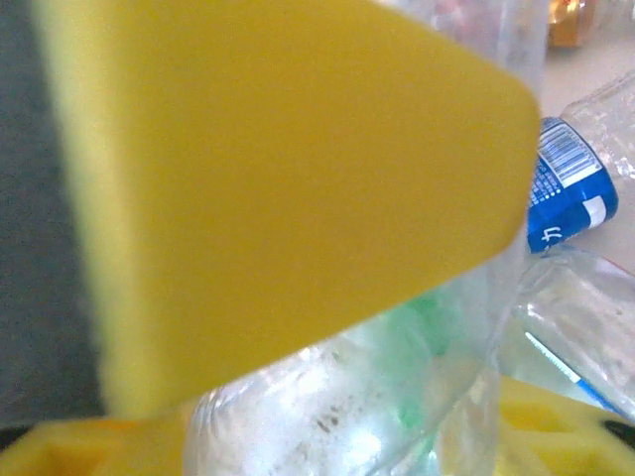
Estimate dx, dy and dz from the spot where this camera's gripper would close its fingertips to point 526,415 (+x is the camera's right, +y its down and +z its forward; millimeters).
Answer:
(38, -1, -22)

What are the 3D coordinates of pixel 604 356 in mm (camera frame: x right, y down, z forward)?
(126, 52, 168)

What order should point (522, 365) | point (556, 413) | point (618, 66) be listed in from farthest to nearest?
point (618, 66), point (522, 365), point (556, 413)

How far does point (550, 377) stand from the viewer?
20.9cm

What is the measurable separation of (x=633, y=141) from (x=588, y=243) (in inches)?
2.67

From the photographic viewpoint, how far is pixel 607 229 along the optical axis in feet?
0.72

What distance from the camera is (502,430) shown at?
0.200 ft

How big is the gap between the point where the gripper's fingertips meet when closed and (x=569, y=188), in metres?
0.16

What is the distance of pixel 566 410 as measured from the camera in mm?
67

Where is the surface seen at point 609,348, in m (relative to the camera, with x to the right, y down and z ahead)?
(0.128, 0.048, 0.167)

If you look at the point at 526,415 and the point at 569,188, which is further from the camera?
the point at 569,188

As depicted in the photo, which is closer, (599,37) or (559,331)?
(559,331)

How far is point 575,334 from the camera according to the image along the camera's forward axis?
0.575 ft

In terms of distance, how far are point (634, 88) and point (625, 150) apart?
3.5cm

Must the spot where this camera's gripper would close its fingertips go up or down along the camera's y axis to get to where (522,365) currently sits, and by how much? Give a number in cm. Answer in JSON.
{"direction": "down", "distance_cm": 3.9}

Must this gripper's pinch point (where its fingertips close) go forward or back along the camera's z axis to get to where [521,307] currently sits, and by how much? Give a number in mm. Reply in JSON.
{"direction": "forward", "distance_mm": 100}

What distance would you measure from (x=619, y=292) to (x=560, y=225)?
1.57 inches

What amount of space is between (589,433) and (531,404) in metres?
0.01

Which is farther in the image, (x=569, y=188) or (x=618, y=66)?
(x=618, y=66)

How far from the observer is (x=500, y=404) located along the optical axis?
7.0 cm

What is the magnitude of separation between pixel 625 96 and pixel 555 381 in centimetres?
14.8

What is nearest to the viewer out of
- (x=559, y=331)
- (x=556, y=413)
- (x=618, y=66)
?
(x=556, y=413)

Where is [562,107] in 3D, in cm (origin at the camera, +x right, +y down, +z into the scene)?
(16.2, -8.6, 25.3)

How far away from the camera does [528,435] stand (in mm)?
60

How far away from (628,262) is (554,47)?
158 mm

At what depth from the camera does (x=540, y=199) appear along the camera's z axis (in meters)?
0.19

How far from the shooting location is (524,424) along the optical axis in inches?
2.86
